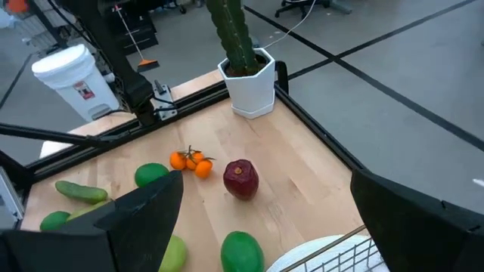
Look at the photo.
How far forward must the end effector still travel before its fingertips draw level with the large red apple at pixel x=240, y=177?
0.30 m.
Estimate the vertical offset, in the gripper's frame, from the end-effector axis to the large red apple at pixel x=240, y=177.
Down 0.17 m.
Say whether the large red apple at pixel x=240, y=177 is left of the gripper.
Yes.
